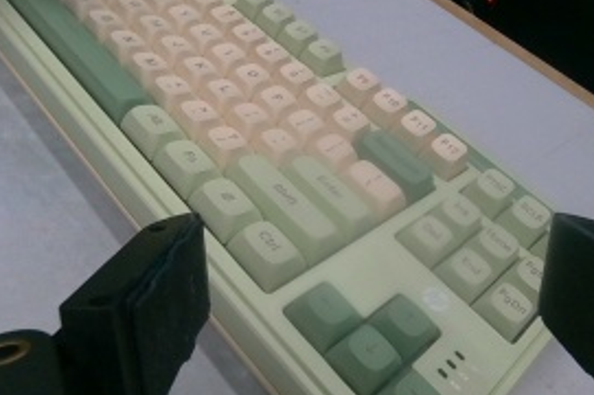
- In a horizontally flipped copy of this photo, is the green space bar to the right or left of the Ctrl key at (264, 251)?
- right
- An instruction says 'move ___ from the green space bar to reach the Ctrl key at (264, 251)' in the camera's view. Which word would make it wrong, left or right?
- left
